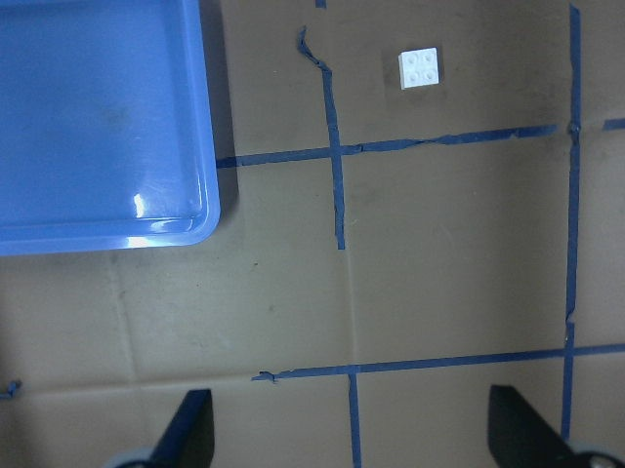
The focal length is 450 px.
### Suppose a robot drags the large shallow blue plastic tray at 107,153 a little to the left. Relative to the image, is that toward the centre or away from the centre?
away from the centre

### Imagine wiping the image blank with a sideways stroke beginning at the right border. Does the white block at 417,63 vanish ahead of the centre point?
yes

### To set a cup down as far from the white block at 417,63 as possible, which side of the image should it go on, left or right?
left

